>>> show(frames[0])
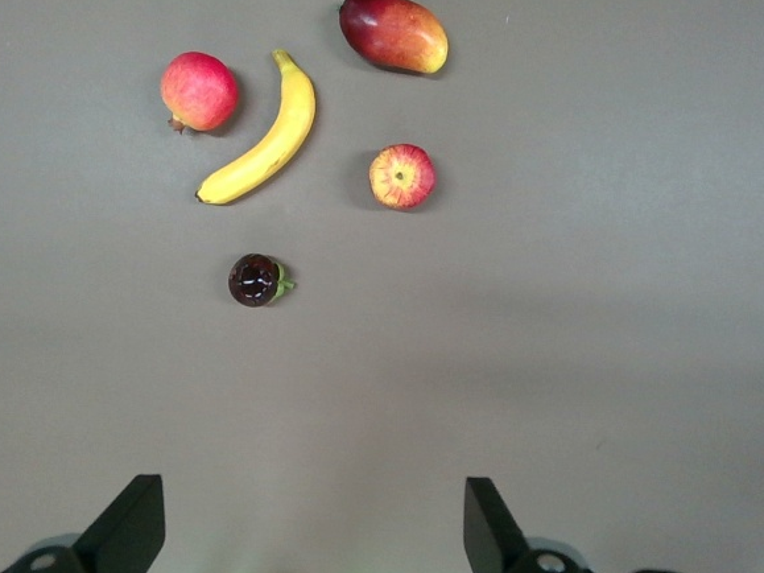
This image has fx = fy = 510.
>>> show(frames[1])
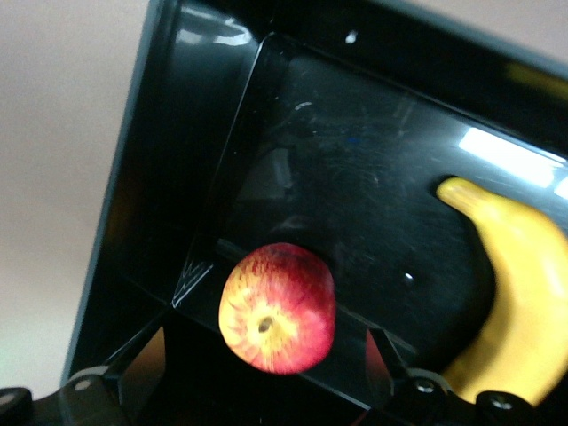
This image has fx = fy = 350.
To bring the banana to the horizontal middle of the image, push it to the left.
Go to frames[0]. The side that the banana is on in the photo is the left.
